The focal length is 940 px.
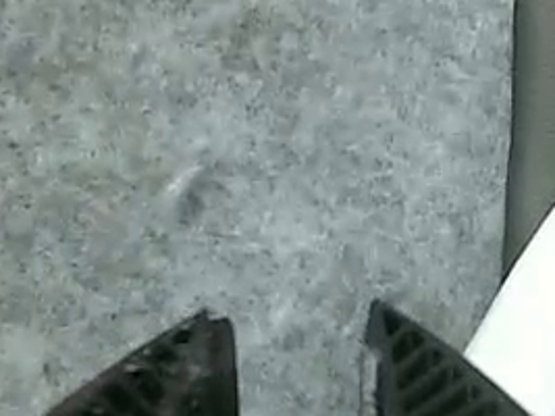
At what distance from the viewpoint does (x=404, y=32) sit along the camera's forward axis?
202mm

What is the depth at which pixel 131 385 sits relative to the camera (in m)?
0.117

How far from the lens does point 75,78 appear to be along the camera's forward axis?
0.186 metres

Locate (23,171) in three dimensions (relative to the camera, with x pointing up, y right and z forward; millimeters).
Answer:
(7, -48, 181)

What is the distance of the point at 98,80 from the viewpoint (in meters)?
0.187

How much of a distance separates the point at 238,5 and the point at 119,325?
6.9 centimetres

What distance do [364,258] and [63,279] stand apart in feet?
0.198

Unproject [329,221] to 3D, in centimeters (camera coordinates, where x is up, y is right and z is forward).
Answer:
(-0.3, 1.1, 19.3)

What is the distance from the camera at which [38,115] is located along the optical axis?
0.601 feet

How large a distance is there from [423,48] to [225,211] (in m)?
0.056

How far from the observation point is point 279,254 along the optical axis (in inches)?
7.49

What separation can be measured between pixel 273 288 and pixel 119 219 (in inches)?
1.31

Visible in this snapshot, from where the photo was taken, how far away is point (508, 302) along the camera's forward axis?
0.175 meters

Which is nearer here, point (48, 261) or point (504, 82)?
point (48, 261)

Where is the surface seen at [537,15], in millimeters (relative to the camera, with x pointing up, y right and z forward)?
(41, 55, 200)

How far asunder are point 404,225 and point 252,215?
0.107 feet

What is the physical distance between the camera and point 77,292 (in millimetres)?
180

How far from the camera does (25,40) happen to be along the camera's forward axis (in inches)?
7.27

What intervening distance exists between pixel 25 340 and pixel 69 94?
0.157 ft
